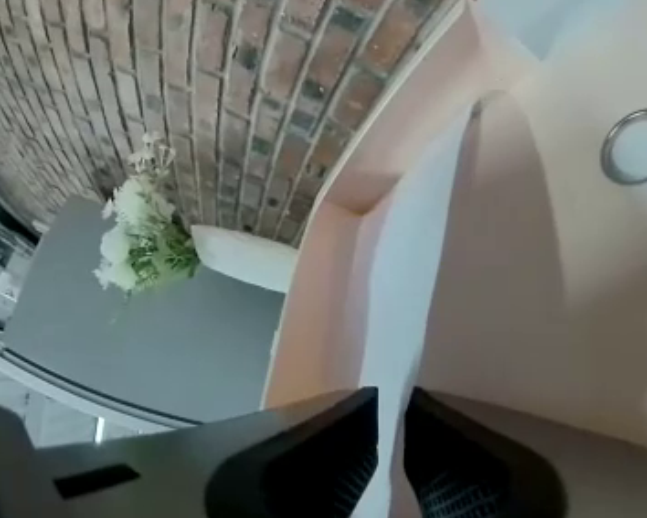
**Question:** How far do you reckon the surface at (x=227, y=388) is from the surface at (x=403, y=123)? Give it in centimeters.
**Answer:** 80.0cm

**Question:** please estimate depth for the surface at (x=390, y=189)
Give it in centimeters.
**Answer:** 22.1cm

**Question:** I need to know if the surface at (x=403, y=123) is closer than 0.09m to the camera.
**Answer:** No

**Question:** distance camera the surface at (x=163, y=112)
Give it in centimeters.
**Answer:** 50.7cm

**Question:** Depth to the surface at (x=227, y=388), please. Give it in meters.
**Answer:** 0.739m

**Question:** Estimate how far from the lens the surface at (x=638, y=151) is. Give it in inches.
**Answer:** 1.8in

